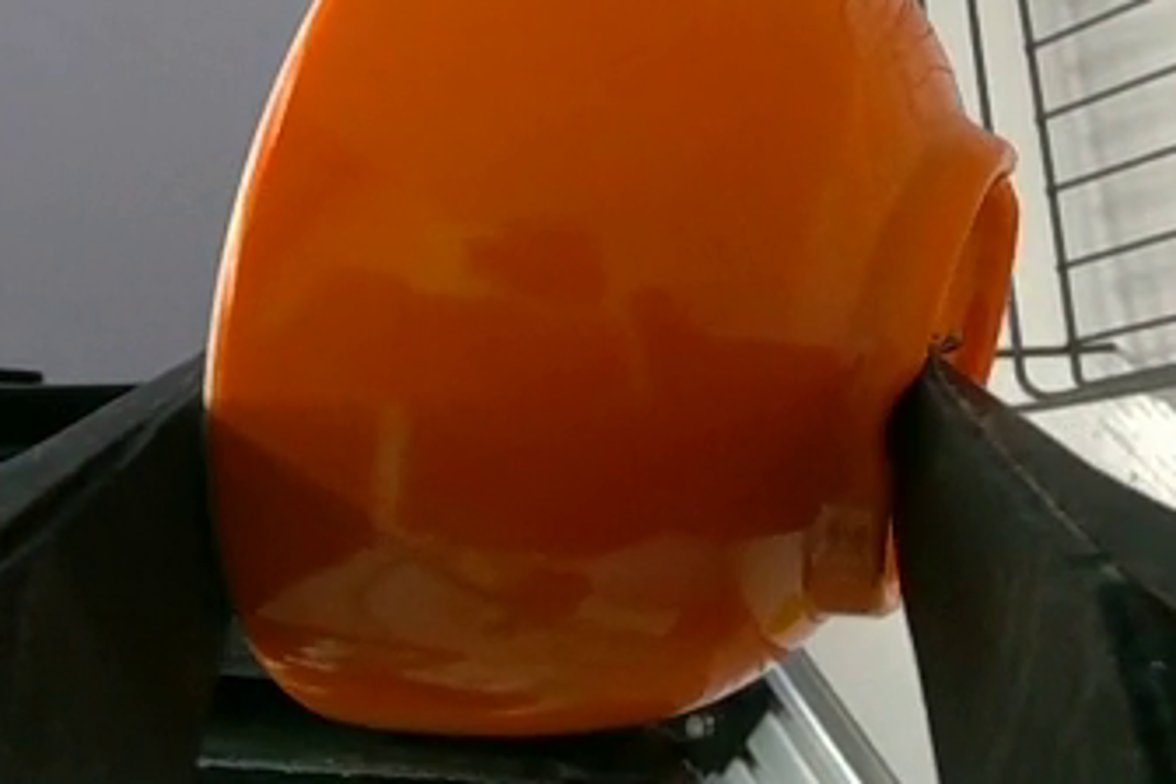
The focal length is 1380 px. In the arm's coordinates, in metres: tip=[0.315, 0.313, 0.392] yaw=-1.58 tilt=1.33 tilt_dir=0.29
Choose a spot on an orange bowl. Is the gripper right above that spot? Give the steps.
Orange bowl: pixel (628, 197)
Going straight down, the gripper lands at: (570, 381)
Gap right in the image: about 0.026 m
Gap up in the image: about 0.011 m
Image right, in the arm's axes = (cos(yaw), sin(yaw)) = (cos(-1.58), sin(-1.58)) = (-0.009, -1.000)
Image up, in the arm's axes = (-sin(yaw), cos(yaw)) = (1.000, -0.009)
Move = gap right * image right + gap up * image up = 0.026 * (-0.009, -1.000) + 0.011 * (1.000, -0.009) = (0.011, -0.026) m
Target = tip + move = (0.315, 0.313) + (0.011, -0.026) = (0.326, 0.287) m
Length of the move = sqrt(0.011^2 + (-0.026)^2) = 0.028 m
Lined up (within 0.02 m)? 0.028 >= 0.02, so no
